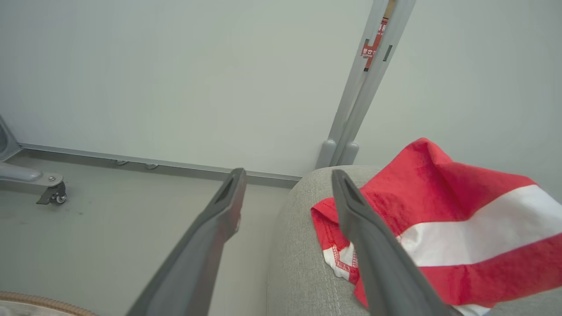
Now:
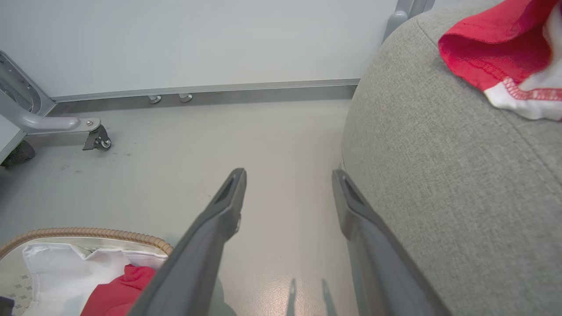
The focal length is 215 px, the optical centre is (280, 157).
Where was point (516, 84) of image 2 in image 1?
[337, 250]
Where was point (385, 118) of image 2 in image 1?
[285, 243]
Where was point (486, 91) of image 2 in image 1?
[324, 251]
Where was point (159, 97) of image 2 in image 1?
[125, 161]
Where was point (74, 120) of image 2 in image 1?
[37, 173]
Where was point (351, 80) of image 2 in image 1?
[295, 177]
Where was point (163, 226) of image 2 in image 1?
[96, 296]
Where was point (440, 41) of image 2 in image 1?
[311, 208]
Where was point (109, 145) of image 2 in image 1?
[63, 200]
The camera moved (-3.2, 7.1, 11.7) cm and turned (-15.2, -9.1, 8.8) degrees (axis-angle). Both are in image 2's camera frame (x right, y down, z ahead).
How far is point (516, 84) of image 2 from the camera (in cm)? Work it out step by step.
Match in image 1: (337, 250)
Lens distortion: too large to triangulate
Estimated depth: about 12.3 cm
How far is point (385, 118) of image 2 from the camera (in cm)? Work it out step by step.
Match in image 1: (285, 243)
Lens distortion: small
Corrected for the turn = (285, 243) rotated by (15.2, 9.1, -8.8) degrees = (327, 179)
Parallax in y = 179 - 118 = 61 px
Pixels from centre = 179 - 157 = 22 px
Depth = (focal length * move down - pixels from centre * move ahead) / parallax = (215 * 7.1 - 22 * 11.7) / 61 = (1526.5 - 257.4) / 61 = 1269.1 / 61 = 20.8 cm
